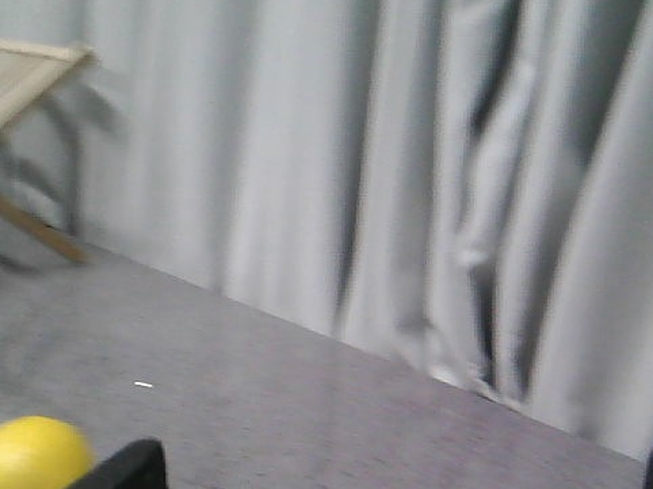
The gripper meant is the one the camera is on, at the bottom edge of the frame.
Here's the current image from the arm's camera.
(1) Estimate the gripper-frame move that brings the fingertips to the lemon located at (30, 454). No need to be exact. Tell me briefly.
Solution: Shift 8 inches left, 5 inches down and 8 inches forward.
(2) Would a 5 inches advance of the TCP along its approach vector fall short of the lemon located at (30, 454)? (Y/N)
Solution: Y
